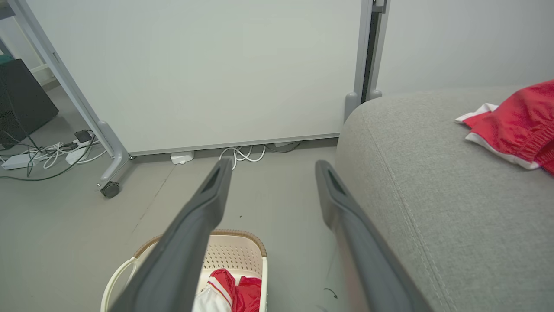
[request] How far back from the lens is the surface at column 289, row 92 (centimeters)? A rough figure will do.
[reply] Around 72 centimeters.
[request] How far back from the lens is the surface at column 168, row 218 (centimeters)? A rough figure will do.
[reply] Around 70 centimeters.
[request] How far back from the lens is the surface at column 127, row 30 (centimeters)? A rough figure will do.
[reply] Around 61 centimeters.
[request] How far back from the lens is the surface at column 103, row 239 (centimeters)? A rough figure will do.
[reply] Around 67 centimeters.
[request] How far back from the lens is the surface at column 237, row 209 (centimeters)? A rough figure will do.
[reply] Around 70 centimeters.
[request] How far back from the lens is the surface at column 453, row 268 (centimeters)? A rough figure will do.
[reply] Around 18 centimeters.
